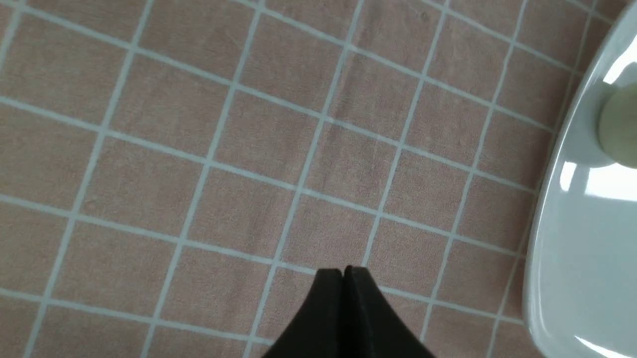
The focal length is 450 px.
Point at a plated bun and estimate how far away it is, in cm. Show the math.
Location: (619, 132)
Edge pixels: (616, 88), (616, 162)
Size in pixels = 162 − 88 = 74 px
Physical size ≈ 4.5 cm
Depth = focal length × physical size ÷ size in pixels = 450 × 4.5 ÷ 74 = 27.4 cm
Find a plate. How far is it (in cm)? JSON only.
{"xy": [577, 258], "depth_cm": 28.0}
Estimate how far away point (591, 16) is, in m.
0.28
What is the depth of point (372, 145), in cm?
24.3
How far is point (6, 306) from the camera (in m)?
0.20
